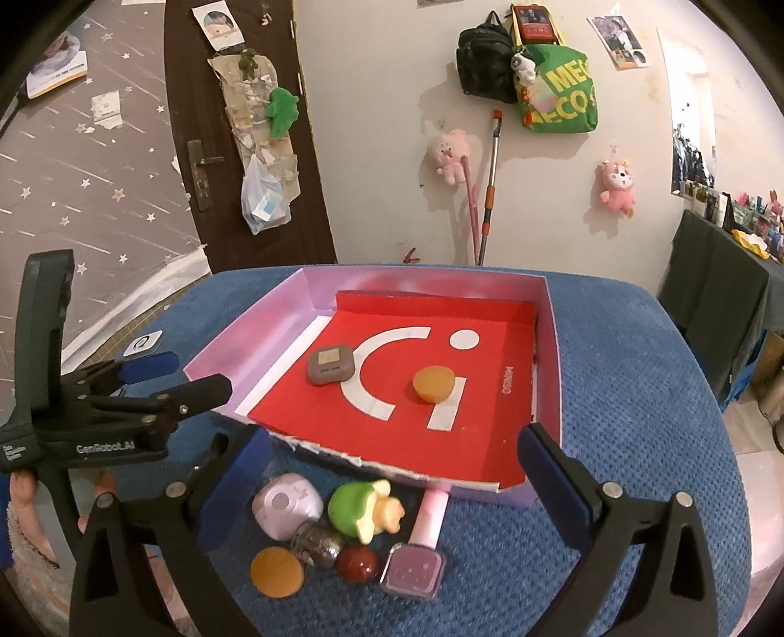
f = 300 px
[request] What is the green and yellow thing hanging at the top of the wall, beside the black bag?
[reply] a tote bag
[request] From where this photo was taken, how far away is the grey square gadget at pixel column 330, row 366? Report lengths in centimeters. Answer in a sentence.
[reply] I'd say 29.7 centimeters.
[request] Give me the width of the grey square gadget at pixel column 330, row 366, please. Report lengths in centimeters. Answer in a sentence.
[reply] I'd say 5.1 centimeters.
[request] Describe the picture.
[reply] A gripper reaches over a blue table holding a pink box with a red base and several small items, in a room with a dark door and bags and plush toys hanging on the wall.
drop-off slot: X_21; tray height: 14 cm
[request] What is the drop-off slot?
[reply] X_21
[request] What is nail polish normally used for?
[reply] It is used to colour and decorate fingernails or toenails.
